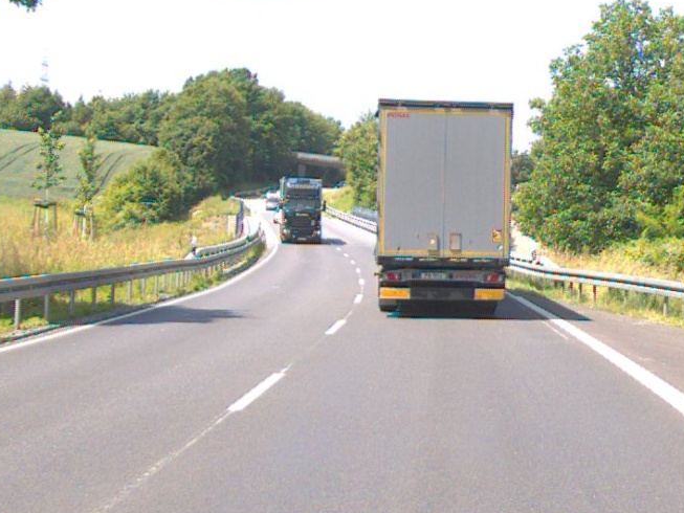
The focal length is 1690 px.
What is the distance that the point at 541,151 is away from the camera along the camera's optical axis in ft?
258

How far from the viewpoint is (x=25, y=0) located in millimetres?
33191

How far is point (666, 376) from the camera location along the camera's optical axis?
17.2 meters

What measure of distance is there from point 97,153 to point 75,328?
35.8m

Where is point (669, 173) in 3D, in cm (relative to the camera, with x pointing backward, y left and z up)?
(-7408, -1452, 351)

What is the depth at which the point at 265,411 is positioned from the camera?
544 inches

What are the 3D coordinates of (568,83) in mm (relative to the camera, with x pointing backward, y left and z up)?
(-76979, -10339, 7581)

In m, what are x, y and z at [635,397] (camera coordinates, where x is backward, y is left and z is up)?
(-15.19, -2.66, -1.22)

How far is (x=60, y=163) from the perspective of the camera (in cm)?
4992

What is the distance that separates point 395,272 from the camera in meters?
31.5

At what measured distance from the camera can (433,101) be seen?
31.4 m

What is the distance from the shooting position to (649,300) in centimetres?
3549

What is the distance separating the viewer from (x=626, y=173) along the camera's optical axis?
7393 centimetres

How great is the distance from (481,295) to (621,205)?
4132cm

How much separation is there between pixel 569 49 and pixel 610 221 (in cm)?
836
